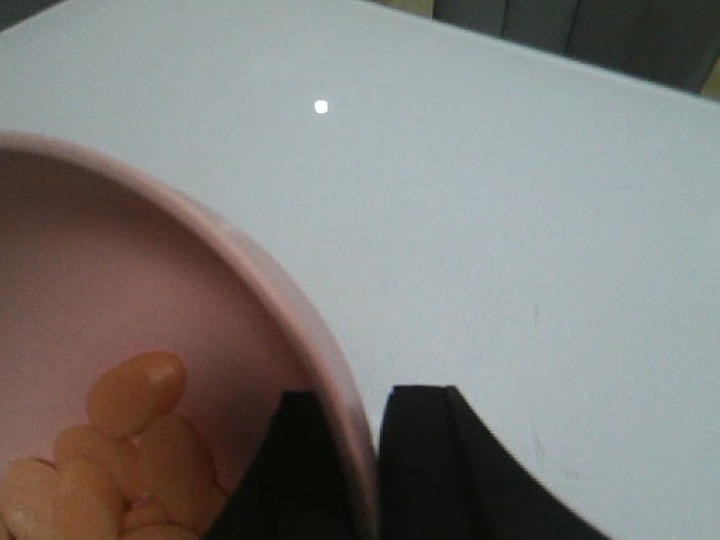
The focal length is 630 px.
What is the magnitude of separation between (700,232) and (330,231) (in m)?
0.273

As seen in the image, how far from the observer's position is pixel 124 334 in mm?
155

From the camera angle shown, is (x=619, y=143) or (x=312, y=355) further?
(x=619, y=143)

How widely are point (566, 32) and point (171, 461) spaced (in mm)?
1088

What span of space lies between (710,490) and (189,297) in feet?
1.022

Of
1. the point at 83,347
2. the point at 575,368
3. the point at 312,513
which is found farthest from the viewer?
the point at 575,368

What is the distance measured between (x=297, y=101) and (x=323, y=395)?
0.532m

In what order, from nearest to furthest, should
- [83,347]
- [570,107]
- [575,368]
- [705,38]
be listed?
[83,347]
[575,368]
[570,107]
[705,38]

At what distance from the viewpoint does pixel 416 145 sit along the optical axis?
1.790 ft

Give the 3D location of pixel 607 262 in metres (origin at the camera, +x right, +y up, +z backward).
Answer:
(0.175, 0.005, -0.448)

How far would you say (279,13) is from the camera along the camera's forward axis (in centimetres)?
71.5

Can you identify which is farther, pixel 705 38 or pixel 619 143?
pixel 705 38

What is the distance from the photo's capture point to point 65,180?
0.389ft

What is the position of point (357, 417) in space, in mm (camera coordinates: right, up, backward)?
(0, -23, -97)

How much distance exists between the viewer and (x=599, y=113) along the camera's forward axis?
1.885ft

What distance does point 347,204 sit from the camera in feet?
1.619

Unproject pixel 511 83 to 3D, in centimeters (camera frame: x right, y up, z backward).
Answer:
(14.7, 18.1, -61.1)

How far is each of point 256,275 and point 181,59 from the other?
0.616 meters

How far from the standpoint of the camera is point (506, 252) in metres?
0.455

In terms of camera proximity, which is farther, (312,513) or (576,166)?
(576,166)

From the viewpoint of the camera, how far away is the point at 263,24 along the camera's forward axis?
2.286 feet

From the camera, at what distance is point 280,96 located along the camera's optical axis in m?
0.601
